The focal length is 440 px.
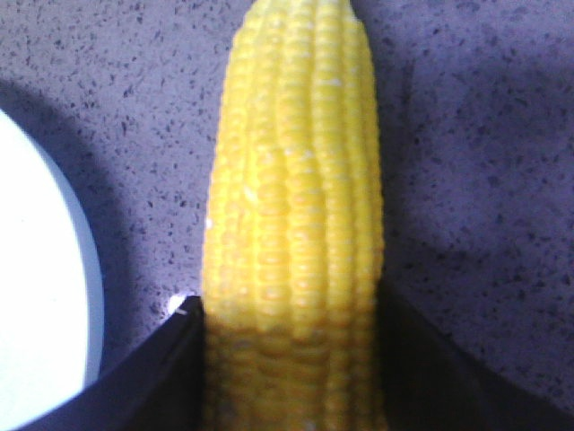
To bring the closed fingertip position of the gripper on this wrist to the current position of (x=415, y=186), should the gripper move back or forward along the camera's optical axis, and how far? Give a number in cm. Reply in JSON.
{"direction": "forward", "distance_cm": 2.1}

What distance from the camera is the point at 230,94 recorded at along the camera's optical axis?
11.6cm

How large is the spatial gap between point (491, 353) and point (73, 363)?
13.0 cm

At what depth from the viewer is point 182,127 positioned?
6.27 inches

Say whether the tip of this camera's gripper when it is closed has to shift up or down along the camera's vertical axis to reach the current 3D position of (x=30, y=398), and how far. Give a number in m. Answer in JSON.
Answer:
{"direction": "down", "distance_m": 0.038}

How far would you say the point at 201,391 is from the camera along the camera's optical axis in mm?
72

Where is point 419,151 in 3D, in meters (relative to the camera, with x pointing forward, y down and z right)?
(0.139, -0.017, 0.042)

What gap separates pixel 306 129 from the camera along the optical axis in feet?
0.34

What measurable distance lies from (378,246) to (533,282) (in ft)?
0.18

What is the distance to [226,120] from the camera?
0.377 ft

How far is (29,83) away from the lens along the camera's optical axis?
7.00 inches

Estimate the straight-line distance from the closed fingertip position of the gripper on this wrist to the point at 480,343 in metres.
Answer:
0.06

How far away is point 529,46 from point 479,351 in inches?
3.61

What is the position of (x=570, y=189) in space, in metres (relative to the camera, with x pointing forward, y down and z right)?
(0.127, -0.004, 0.082)

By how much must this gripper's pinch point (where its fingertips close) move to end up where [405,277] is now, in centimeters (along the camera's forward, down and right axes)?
(2.0, -1.0, 3.5)

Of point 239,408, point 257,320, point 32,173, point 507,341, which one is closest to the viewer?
point 239,408

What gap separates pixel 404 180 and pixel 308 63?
52 millimetres

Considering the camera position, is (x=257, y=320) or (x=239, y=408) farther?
(x=257, y=320)

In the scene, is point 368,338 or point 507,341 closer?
point 368,338

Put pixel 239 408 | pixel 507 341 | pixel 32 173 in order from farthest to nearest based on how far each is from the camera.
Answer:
1. pixel 32 173
2. pixel 507 341
3. pixel 239 408

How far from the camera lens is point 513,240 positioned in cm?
13.0

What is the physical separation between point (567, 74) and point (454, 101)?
0.03 m

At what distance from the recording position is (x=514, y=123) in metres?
0.13

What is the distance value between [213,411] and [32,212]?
0.13 m

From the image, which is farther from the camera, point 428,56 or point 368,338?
point 428,56

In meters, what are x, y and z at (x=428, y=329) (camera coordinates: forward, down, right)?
(0.088, 0.025, 0.028)

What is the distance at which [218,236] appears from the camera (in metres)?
0.11
